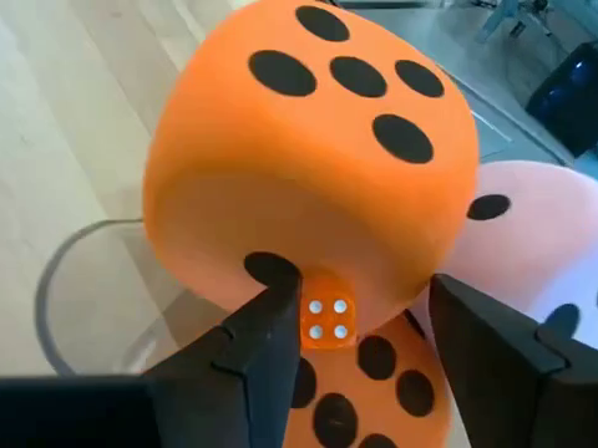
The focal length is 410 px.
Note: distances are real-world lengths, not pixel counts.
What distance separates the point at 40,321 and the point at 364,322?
0.500 ft

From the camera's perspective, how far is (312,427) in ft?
0.41

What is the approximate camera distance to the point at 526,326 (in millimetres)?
71

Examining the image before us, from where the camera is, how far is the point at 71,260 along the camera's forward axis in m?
0.21

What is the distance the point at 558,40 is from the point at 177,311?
10.731ft

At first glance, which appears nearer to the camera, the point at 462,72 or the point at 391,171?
the point at 391,171

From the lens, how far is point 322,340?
10.5 centimetres

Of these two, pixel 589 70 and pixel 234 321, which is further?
pixel 589 70

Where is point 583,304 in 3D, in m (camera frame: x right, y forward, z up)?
(0.092, 0.124, -0.026)

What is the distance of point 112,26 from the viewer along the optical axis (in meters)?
0.33

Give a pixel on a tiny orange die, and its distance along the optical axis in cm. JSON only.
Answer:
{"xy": [329, 316], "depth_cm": 10.3}

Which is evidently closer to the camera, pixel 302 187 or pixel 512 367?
pixel 512 367

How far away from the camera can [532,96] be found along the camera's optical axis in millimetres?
2455

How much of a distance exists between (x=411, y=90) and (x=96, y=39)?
0.29 m

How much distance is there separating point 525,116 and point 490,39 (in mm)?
830

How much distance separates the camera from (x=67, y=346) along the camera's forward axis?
188mm

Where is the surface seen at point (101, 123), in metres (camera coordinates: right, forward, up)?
(-0.127, 0.273, 0.065)

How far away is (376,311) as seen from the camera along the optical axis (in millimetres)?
113
